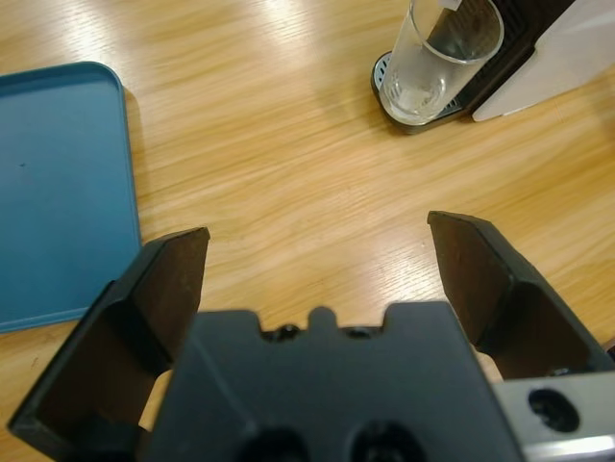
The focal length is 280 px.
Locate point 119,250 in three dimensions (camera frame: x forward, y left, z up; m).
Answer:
(0.250, 0.171, -0.001)

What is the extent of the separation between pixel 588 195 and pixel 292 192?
331 mm

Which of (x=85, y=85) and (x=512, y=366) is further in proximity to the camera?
(x=85, y=85)

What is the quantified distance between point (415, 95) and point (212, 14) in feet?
0.773

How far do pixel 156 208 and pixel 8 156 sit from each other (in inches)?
5.70

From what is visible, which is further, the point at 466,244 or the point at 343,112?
the point at 343,112

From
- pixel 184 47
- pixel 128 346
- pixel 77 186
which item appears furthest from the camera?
pixel 184 47

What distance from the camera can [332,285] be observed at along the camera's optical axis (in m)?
0.269

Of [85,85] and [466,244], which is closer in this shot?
[466,244]

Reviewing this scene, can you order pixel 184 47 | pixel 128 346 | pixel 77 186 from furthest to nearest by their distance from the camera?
pixel 184 47 > pixel 77 186 > pixel 128 346

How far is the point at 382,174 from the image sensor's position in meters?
0.292

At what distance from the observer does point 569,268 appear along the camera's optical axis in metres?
0.299

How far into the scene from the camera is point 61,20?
0.281m

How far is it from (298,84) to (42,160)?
0.828 feet

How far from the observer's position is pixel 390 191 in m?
0.290

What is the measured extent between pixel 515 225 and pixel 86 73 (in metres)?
0.455

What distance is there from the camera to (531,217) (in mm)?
303

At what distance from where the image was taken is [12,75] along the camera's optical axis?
254mm

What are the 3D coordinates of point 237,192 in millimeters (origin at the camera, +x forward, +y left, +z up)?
(273, 73, 54)

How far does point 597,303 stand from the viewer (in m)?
0.296

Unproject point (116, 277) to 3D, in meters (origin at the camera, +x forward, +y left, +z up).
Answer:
(0.247, 0.171, -0.024)

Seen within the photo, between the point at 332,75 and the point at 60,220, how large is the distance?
11.70 inches

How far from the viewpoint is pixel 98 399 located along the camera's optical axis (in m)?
0.067
